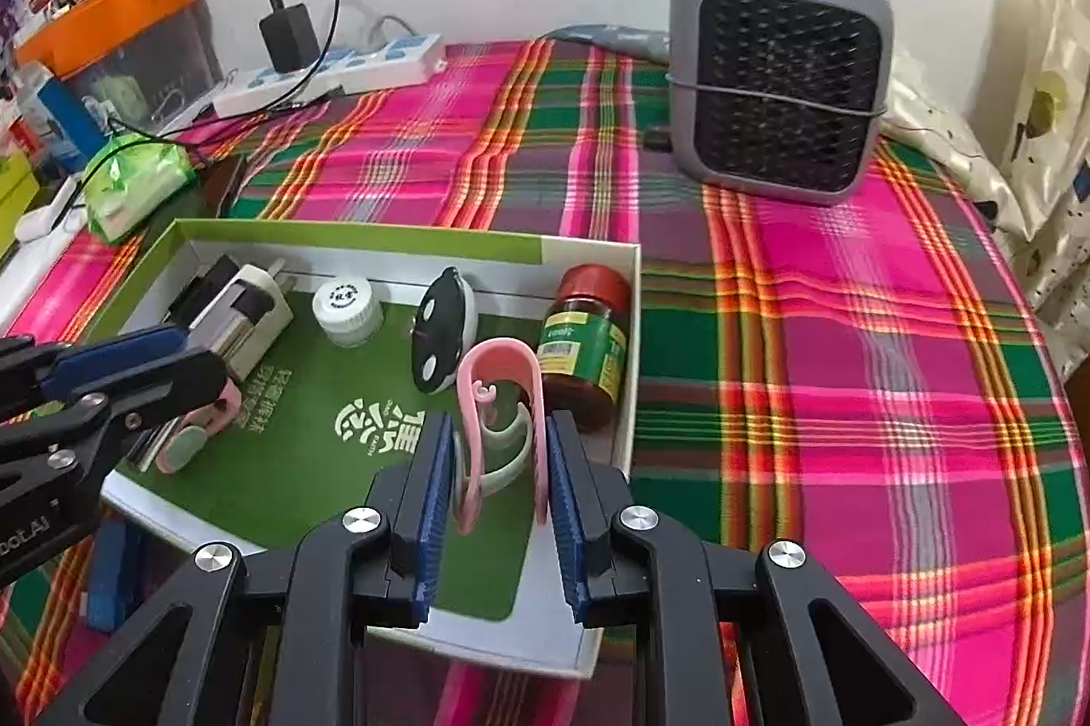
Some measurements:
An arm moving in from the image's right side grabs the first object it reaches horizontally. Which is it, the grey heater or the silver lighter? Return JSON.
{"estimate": "the grey heater"}
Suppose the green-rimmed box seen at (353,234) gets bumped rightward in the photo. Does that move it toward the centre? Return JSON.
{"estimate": "yes"}
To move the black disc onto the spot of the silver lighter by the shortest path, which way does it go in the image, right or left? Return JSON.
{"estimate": "left"}
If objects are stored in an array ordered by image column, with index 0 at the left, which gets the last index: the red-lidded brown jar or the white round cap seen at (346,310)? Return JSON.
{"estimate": "the red-lidded brown jar"}
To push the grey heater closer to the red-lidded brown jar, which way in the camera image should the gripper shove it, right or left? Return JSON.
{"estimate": "left"}
